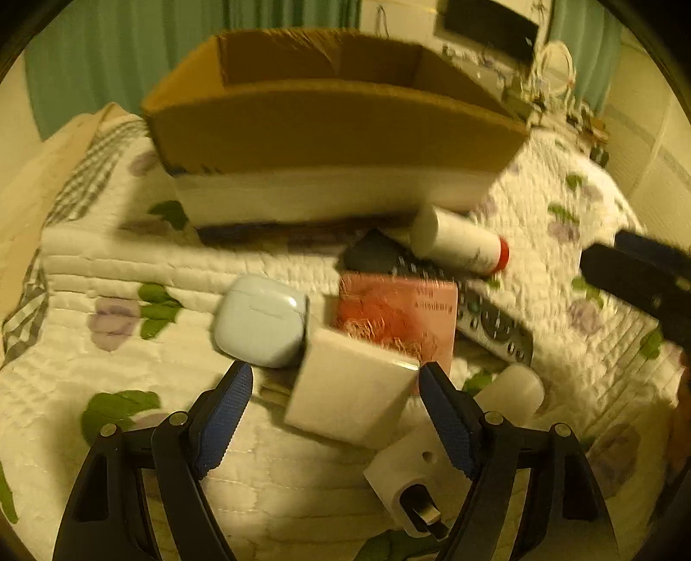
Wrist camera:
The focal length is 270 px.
From where the picture was taken, the pink booklet at pixel (397, 314) is about 141 mm away.
The distance from the camera to the white block at pixel (350, 388) comes out to 110 mm.
A straight line from the white block at pixel (350, 388) to the pink booklet at pixel (397, 314) would be 51 mm long.
The front-to-back separation from point (169, 114) back to point (122, 212) is 100 mm.
From the camera's viewpoint, the farther of the pale blue earbud case at pixel (258, 322) and point (397, 269) is point (397, 269).
In terms of distance to the camera, between point (293, 107) and point (195, 237) the larger belongs to point (195, 237).
The camera sees point (412, 491) at a depth of 76 mm.
From where the picture was taken, point (206, 188) is about 115 mm away.
